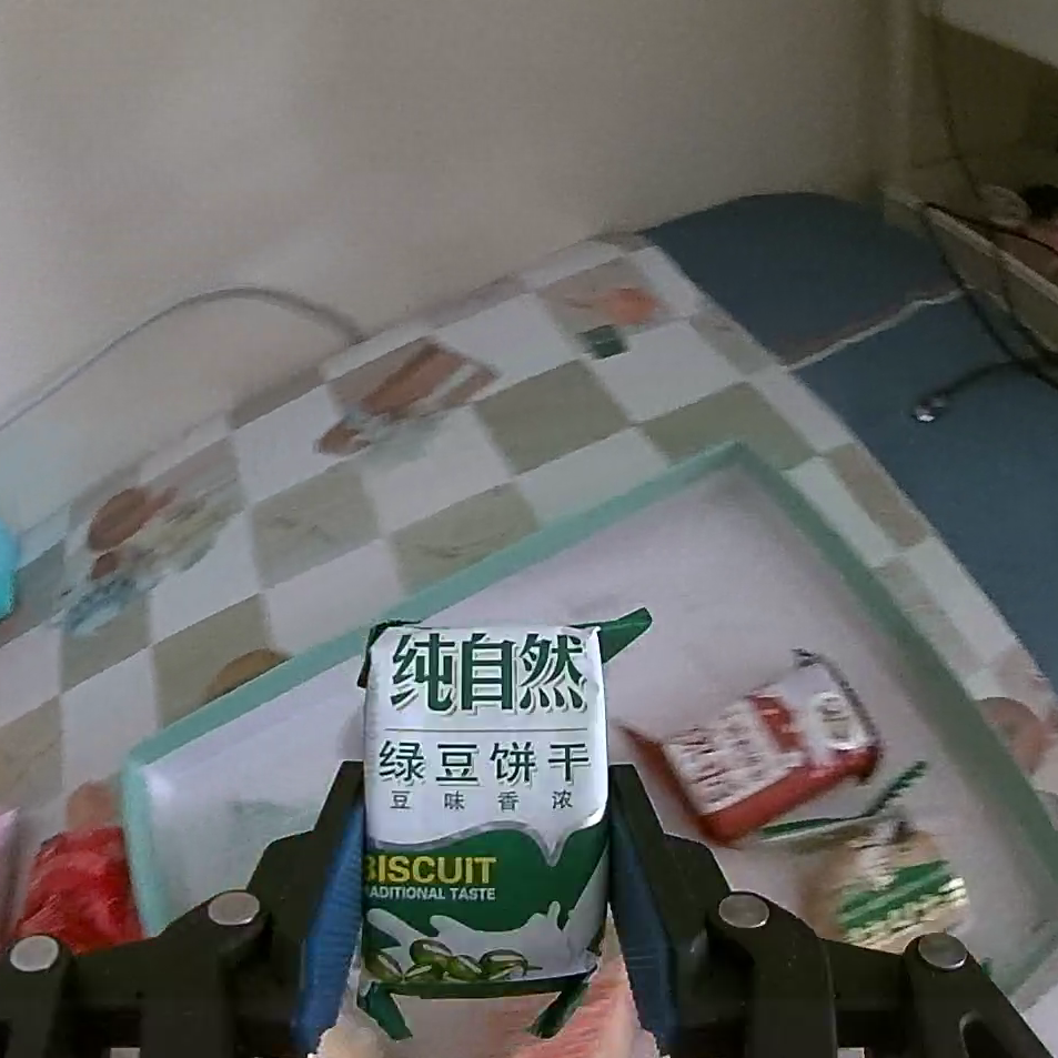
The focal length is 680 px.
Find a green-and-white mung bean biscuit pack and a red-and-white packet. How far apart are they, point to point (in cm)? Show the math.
Green-and-white mung bean biscuit pack: pixel (482, 796), depth ≈ 10.5 cm
Red-and-white packet: pixel (774, 746), depth ≈ 19.9 cm
Offset in the image plane ≈ 9.4 cm
Depth offset = 19.9 - 10.5 = 9.4 cm
Total distance = √(offset in the image plane² + depth offset²) = √(9.4² + 9.4²) = 13.3 cm
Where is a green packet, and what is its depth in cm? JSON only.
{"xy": [890, 879], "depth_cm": 17.0}
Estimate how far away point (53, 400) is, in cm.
35.0
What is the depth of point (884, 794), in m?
0.194
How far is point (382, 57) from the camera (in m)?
0.278
